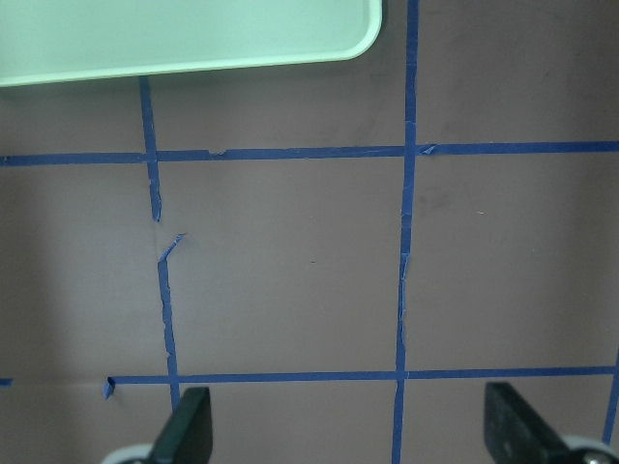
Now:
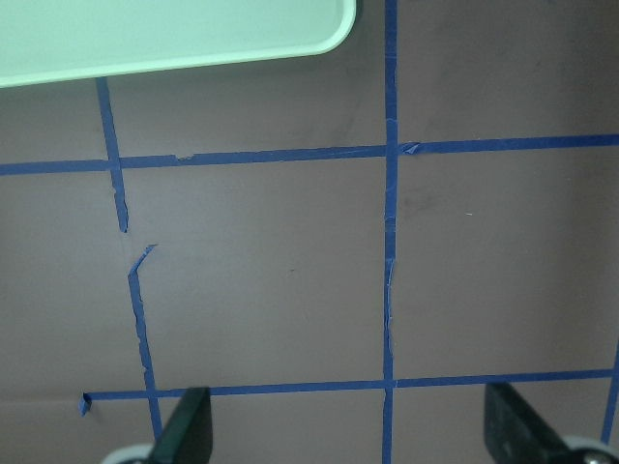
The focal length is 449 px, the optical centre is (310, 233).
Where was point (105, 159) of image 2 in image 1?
[143, 152]
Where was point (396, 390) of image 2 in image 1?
[407, 381]
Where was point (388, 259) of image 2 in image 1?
[403, 254]
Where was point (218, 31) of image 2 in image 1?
[253, 36]
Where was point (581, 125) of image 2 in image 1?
[586, 131]
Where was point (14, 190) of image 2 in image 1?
[55, 179]
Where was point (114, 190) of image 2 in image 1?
[149, 182]
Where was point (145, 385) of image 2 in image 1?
[168, 370]
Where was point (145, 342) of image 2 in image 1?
[170, 328]
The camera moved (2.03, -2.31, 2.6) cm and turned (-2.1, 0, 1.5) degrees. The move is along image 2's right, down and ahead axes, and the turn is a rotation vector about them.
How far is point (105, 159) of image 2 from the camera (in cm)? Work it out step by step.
Match in image 1: (143, 152)
Lens distortion: small
Corrected for the turn = (143, 152) rotated by (2.1, 0, -1.5) degrees = (140, 139)
Disparity in x = 140 - 105 = 35 px
Pixels from centre = 140 - 310 = -170 px
Depth = (focal length · move right - pixels from centre · move ahead) / disparity = (449 · 2.03 - (-170) · 2.6) / 35 = (911.47 - (-442)) / 35 = 1353.47 / 35 = 38.7 cm
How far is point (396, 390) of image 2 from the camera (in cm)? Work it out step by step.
Match in image 1: (407, 381)
Lens distortion: small
Corrected for the turn = (407, 381) rotated by (2.1, 0, -1.5) degrees = (410, 360)
Disparity in y = 360 - 390 = -30 px
Pixels from centre = 360 - 233 = 127 px
Depth = (focal length · move down - pixels from centre · move ahead) / disparity = (449 · (-2.31) - 127 · 2.6) / (-30) = (-1037.19 - 330.2) / (-30) = -1367.39 / (-30) = 45.6 cm
